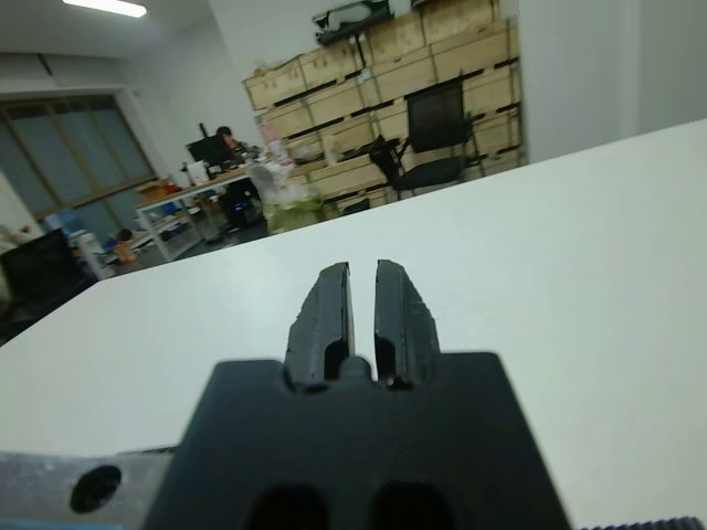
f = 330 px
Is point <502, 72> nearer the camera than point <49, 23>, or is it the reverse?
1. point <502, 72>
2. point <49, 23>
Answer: 1.
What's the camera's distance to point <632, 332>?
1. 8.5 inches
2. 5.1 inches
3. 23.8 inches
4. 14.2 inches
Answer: 1.
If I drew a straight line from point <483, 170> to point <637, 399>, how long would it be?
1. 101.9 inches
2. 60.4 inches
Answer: 1.
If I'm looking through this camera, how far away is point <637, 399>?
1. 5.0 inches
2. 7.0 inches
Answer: 2.
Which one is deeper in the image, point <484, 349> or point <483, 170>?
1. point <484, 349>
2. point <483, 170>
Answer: 2.
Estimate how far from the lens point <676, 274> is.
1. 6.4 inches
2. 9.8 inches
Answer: 2.
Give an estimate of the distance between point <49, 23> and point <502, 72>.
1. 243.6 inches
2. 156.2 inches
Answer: 2.
